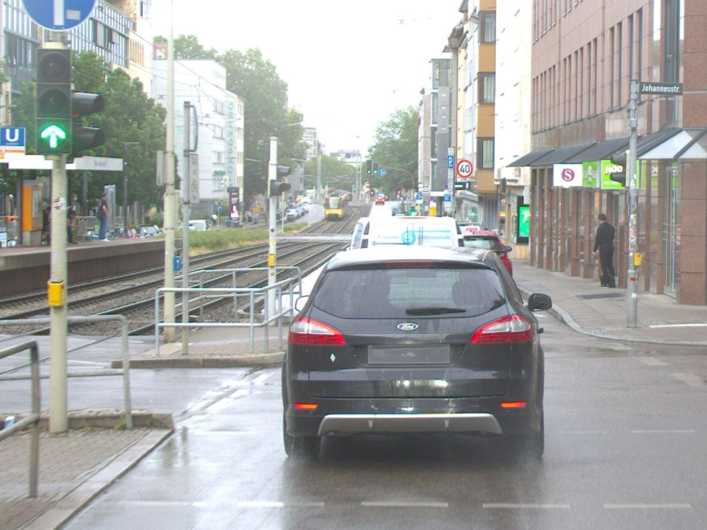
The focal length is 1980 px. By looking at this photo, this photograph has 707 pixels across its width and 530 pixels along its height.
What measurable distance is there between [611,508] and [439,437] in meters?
1.49

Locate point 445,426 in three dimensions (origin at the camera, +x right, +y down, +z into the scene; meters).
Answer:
(0.58, 1.02, 12.54)

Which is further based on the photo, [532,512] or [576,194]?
[576,194]

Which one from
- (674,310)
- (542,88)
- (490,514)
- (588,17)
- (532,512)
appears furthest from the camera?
(542,88)

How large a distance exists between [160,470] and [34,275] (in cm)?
3930

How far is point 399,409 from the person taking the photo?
1267 cm

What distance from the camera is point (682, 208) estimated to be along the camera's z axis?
38.9m

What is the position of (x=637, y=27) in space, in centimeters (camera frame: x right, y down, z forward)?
(668, -555, 4629)

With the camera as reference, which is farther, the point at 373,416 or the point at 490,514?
the point at 373,416

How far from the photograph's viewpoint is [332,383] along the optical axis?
41.9 feet

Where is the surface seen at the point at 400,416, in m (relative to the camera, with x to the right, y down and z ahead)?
(0.30, 0.96, 12.62)

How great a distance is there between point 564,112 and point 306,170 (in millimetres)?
33469

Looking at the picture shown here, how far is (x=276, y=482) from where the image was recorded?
12488mm

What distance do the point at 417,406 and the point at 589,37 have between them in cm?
4576

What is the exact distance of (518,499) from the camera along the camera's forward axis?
39.4 feet

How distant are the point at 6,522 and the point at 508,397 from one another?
349cm

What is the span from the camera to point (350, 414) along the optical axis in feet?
41.6

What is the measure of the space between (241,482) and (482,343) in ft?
5.72

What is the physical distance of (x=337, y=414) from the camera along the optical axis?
12.7 metres

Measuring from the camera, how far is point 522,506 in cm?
1265

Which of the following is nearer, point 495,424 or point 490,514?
point 490,514

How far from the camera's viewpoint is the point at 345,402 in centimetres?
1272

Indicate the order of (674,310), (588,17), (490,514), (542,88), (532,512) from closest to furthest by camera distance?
(490,514) < (532,512) < (674,310) < (588,17) < (542,88)
